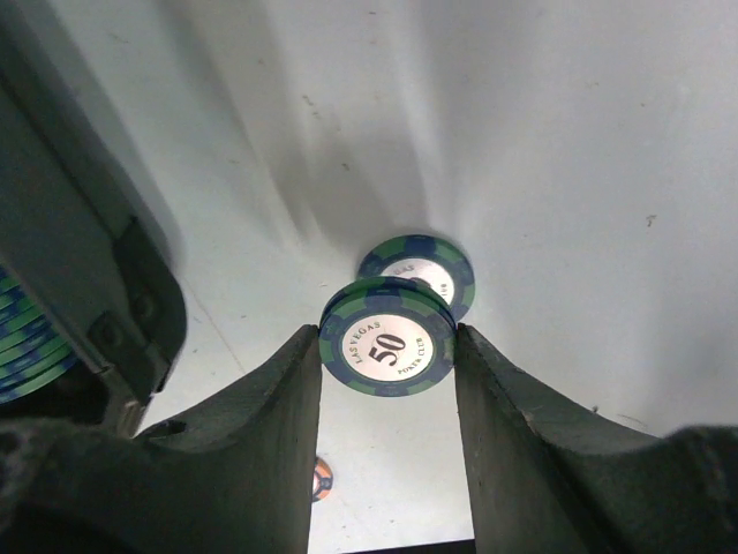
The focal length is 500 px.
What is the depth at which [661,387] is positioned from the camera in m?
0.187

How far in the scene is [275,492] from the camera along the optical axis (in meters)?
0.086

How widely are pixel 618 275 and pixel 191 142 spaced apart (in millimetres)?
139

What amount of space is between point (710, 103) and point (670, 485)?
0.126 m

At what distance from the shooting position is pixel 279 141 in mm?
142

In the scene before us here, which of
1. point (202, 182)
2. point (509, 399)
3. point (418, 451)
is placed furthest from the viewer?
point (418, 451)

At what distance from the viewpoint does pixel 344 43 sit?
4.97 inches

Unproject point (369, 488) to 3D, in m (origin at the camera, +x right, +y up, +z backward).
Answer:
(0.000, -0.102, -0.238)

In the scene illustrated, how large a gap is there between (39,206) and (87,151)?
36 millimetres

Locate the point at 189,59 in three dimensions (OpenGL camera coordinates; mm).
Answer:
(-47, 57, -132)

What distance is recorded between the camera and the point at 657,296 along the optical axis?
16.2 centimetres

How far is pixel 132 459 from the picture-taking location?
4.4 cm

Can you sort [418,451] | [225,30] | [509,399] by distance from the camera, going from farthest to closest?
[418,451], [225,30], [509,399]

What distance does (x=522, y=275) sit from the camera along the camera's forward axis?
16.2cm

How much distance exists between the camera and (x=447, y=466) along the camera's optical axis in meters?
0.224

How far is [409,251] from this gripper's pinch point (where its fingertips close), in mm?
28

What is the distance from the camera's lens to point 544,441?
64mm

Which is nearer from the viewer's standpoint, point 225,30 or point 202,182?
point 225,30

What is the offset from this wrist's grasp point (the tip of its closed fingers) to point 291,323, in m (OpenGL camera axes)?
(-0.034, 0.001, -0.032)

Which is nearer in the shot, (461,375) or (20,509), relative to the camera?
(20,509)

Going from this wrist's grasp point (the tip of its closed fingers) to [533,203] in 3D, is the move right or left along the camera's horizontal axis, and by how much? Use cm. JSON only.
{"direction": "right", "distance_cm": 4.3}

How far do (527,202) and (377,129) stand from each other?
0.163 feet

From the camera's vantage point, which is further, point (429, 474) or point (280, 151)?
point (429, 474)

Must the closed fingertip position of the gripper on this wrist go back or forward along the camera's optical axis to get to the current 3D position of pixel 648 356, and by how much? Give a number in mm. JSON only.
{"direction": "forward", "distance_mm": 29}

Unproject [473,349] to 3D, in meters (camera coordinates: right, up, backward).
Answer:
(0.025, -0.017, -0.118)

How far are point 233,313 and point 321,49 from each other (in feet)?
0.315

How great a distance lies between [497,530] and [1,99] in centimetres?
14.0
